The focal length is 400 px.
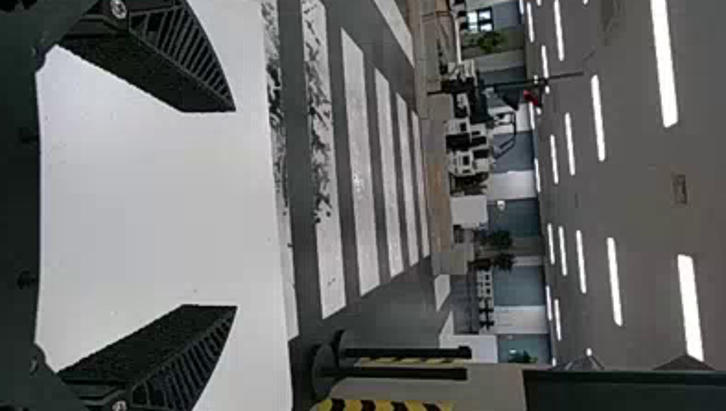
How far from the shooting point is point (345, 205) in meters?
3.117

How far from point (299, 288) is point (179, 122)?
1.912 meters

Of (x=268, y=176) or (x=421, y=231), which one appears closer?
(x=268, y=176)

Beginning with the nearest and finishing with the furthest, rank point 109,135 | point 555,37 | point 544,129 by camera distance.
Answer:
point 109,135, point 555,37, point 544,129

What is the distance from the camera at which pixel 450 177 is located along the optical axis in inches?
381.94

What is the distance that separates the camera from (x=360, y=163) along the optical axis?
3523 mm

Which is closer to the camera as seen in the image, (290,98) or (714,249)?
(290,98)

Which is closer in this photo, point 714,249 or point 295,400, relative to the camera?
point 295,400

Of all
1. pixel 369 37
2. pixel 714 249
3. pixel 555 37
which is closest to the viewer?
pixel 714 249

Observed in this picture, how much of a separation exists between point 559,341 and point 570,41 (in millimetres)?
8383

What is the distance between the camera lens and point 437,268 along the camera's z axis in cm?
661.5

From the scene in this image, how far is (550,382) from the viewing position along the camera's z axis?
142.5 cm

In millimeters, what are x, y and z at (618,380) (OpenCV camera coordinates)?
(892, 613, 1358)

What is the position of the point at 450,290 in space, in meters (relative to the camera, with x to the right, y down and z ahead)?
(2.000, 1.937, 9.067)

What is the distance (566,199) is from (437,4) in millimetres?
5057

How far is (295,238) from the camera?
233.7cm

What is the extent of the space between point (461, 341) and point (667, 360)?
3.596 m

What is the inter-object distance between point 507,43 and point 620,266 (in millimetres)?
10929

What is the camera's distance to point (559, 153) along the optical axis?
9356 millimetres

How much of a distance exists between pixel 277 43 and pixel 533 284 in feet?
45.983

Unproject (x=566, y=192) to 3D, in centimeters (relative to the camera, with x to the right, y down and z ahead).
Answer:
(454.4, -28.6, 876.5)

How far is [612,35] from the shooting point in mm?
4953

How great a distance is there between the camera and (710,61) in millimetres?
2840
